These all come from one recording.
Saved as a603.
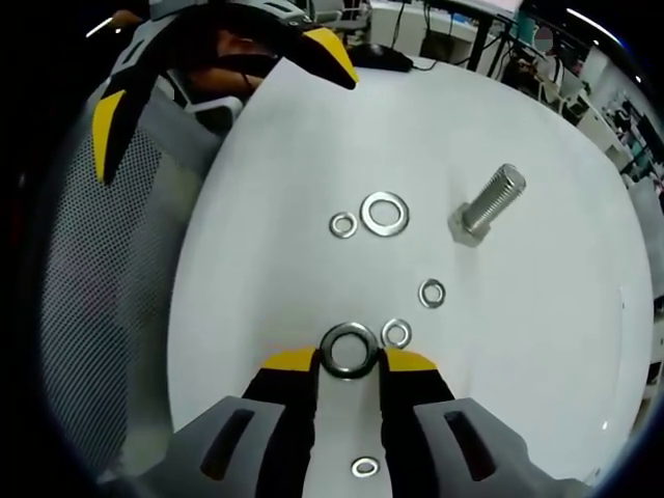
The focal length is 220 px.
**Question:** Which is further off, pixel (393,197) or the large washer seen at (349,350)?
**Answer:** pixel (393,197)

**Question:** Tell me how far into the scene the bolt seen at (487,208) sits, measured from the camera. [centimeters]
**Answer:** 11.0 cm

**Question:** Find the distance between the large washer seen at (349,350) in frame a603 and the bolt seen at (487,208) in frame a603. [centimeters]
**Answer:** 12.2 cm

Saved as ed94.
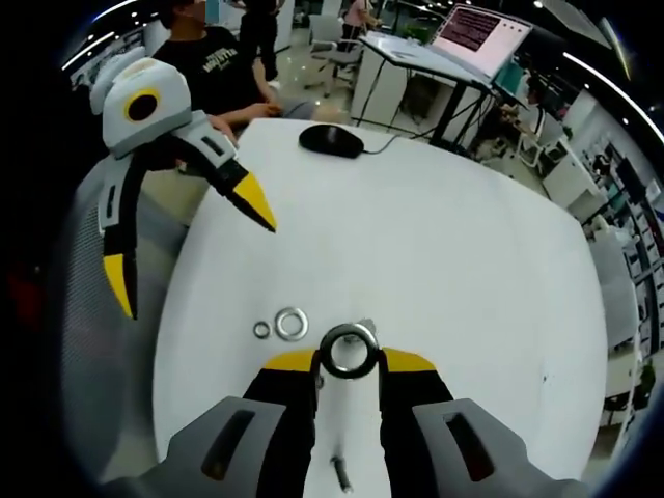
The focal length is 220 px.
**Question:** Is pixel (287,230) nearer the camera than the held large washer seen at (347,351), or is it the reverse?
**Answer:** the held large washer seen at (347,351)

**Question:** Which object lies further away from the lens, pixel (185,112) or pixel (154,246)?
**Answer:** pixel (154,246)

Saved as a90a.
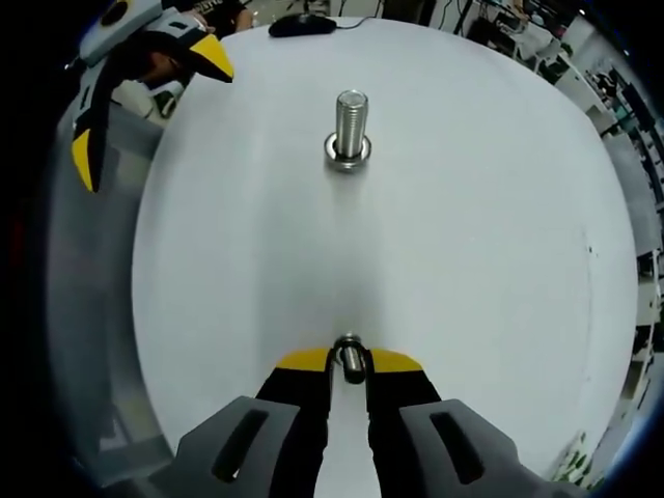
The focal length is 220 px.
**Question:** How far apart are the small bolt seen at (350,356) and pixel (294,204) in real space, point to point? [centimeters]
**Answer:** 11.5 cm

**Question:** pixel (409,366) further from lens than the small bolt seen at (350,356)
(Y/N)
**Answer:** N

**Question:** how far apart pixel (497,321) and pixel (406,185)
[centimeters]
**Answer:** 14.1 cm

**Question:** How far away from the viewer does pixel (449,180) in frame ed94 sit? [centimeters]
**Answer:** 36.1 cm

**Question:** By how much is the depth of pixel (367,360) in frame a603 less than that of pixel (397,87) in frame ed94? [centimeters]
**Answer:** 128.9 cm

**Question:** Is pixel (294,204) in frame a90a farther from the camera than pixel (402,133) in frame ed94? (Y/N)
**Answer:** N

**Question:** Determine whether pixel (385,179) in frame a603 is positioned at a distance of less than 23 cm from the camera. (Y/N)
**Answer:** Y

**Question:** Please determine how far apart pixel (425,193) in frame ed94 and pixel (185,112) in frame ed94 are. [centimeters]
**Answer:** 34.2 cm

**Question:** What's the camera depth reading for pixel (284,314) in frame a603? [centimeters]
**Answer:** 13.3 cm

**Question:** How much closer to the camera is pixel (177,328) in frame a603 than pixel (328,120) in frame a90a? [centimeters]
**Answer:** 4.6 cm

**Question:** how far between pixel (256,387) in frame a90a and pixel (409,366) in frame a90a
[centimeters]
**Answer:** 12.2 cm

